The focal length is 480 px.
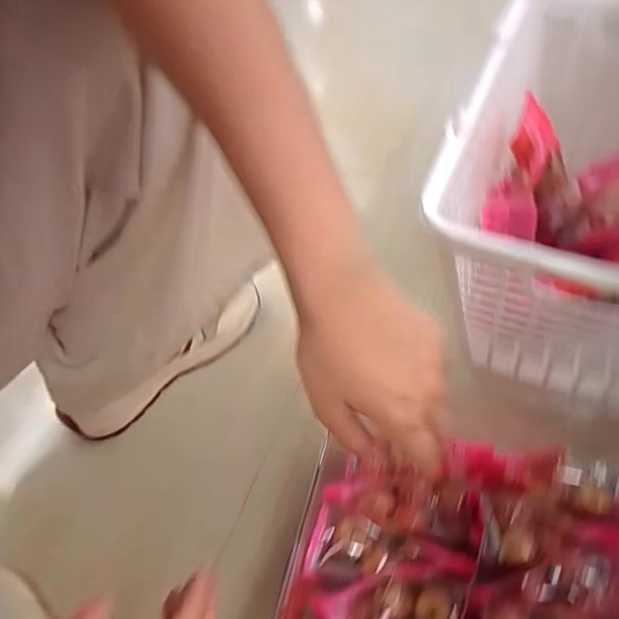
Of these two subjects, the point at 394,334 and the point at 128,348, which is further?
the point at 128,348

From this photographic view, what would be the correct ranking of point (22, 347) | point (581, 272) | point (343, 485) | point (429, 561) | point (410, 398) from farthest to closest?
point (22, 347), point (343, 485), point (429, 561), point (581, 272), point (410, 398)

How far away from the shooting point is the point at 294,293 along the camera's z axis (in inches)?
10.13

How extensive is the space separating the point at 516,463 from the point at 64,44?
16.19 inches

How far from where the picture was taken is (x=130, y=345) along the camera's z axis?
50.5 cm

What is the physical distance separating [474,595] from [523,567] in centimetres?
4.5

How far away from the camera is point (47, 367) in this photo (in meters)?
0.506

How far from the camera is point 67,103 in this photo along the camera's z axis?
333 millimetres

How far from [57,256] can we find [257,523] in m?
0.305

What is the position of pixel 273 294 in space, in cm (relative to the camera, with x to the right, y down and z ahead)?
(-5.3, -1.8, 83.2)

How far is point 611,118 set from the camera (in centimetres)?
60.3

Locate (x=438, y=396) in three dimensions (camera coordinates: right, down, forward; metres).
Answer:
(0.074, 0.051, 0.262)

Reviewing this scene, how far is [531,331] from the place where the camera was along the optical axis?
0.477 meters

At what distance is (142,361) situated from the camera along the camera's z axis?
520 mm

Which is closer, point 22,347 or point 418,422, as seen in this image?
point 418,422

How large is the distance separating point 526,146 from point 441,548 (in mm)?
449

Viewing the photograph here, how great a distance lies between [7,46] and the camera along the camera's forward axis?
12.21 inches

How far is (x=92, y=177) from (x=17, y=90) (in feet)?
0.189

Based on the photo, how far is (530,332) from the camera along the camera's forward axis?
478 mm

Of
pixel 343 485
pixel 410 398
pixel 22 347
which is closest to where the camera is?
pixel 410 398

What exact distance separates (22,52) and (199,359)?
13.85 inches

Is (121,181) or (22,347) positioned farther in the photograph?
(22,347)

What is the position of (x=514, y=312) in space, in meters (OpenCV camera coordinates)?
(0.213, 0.003, 0.471)
